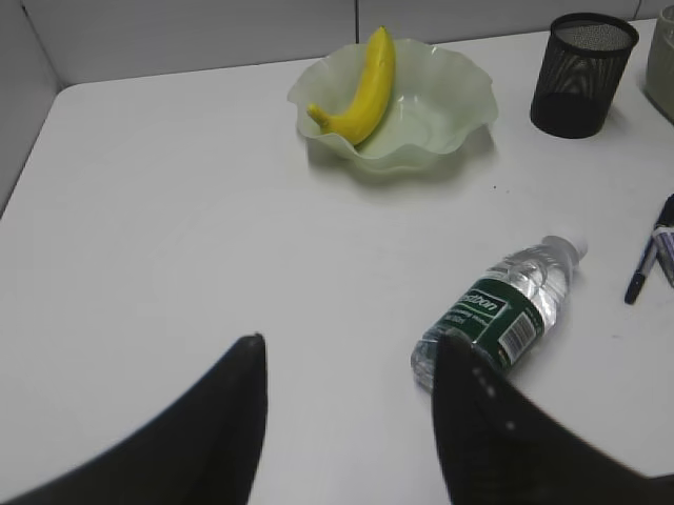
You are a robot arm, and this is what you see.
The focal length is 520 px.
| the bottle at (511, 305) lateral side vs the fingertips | Right |
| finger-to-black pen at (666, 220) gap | 44.5 cm |
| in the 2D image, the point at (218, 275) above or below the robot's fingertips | Above |
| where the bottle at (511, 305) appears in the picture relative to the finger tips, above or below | Above |
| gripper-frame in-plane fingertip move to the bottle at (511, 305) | Right 11.2 cm, down 9.5 cm |
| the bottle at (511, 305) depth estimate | 34.9 cm |
